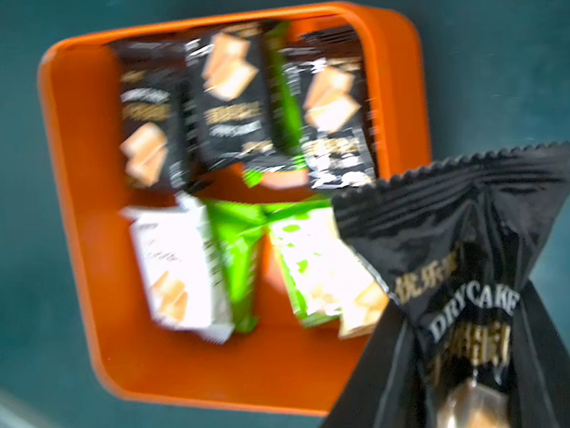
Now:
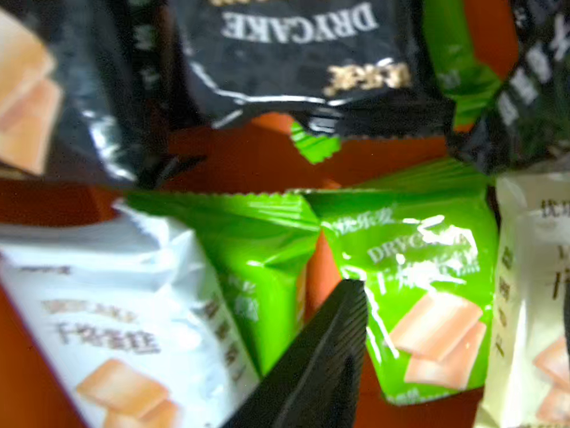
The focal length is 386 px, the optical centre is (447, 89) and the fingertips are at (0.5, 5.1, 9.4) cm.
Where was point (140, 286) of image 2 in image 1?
[181, 228]
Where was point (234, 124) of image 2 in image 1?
[220, 166]
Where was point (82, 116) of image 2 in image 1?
[171, 160]
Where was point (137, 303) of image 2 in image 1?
[174, 242]
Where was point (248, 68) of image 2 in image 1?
[220, 148]
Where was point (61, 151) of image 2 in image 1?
[160, 177]
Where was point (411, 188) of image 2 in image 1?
[300, 208]
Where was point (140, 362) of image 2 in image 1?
[172, 272]
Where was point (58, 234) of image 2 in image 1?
[155, 209]
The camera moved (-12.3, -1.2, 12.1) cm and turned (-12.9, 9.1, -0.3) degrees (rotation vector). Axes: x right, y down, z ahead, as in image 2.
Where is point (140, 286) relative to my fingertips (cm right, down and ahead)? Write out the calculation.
Same point in image 1: (181, 228)
Lens distortion: small
Corrected for the turn = (181, 228) rotated by (12.9, -9.1, 0.3) degrees = (98, 146)
Shift in y = 146 − 286 = -140 px
Pixels from centre = 146 − 89 = 57 px
Depth = (focal length × move down − pixels from centre × move ahead) ÷ shift = (386 × (-1.2) − 57 × 12.1) ÷ (-140) = (-463.2 − 689.7) ÷ (-140) = -1152.9 ÷ (-140) = 8.2 cm
Right of the camera ≈ -6.6 cm
Down from the camera ≈ 3.9 cm
From the fingertips = (right, down, depth) − fingertips = (-6.6, 3.9, 8.2) − (0.5, 5.1, 9.4) = (-7.1, -1.2, -1.2) cm
Between the fingers? no
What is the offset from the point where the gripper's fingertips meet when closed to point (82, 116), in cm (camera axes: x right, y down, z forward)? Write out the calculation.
Same point in image 1: (171, 160)
Lens distortion: small, but non-square pixels can throw off triangulation
Estimated depth ≈ 7.5 cm
Right of the camera = (x − centre x) × depth ÷ focal length = (82 − 447) × 7.5 ÷ 386 = -7.1 cm
Down from the camera = (y − centre y) × depth ÷ focal length = (116 − 89) × 7.5 ÷ 386 = 0.5 cm
From the fingertips = (right, down, depth) − fingertips = (-7.1, 0.5, 7.5) − (0.5, 5.1, 9.4) = (-7.6, -4.6, -1.9) cm
Between the fingers? no
